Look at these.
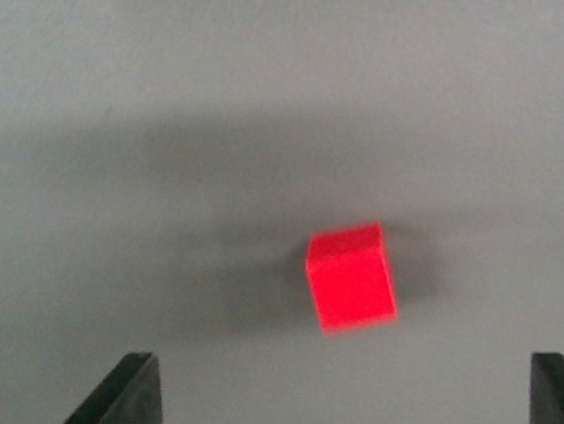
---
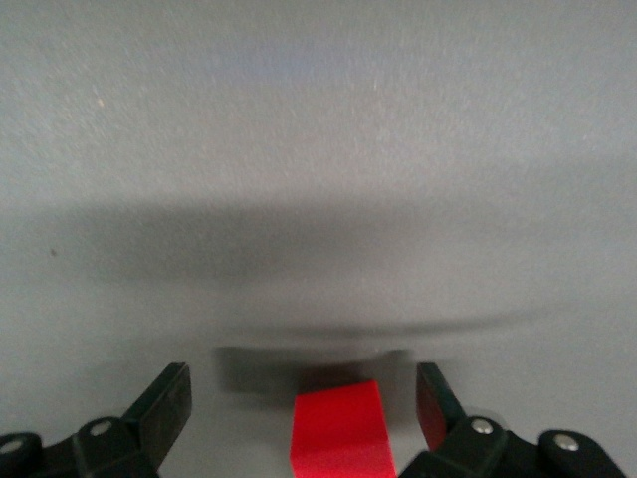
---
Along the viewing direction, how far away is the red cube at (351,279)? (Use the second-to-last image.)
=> ~27.6 cm
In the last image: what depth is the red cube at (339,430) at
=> ~13.2 cm
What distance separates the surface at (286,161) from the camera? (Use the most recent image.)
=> ~13.9 cm
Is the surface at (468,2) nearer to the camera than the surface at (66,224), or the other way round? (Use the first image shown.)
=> the surface at (468,2)
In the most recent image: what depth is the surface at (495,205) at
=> ~14.3 cm
